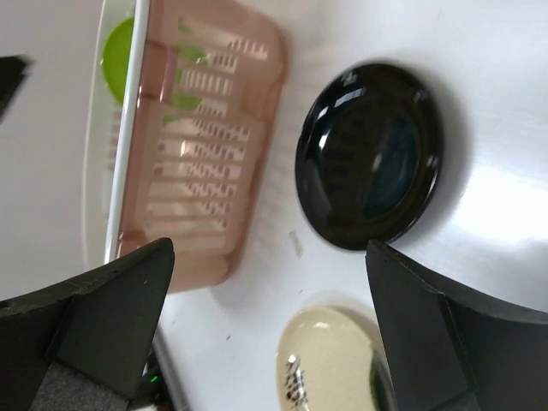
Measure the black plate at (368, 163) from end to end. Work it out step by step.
True span ~ 14.1 cm
Edges: (343, 248), (393, 66)
Apparent span = sqrt((393 - 343)**2 + (248 - 66)**2) = 189 px
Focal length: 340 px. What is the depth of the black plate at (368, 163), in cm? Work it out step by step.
Depth = focal length * true span / apparent span = 340 * 14.1 / 189 = 25.4 cm
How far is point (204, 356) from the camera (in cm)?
53.0
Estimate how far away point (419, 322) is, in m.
0.09
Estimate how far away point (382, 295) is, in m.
0.12
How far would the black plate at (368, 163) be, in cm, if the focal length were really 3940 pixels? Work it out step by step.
Depth = focal length * true span / apparent span = 3940 * 14.1 / 189 = 293.9 cm
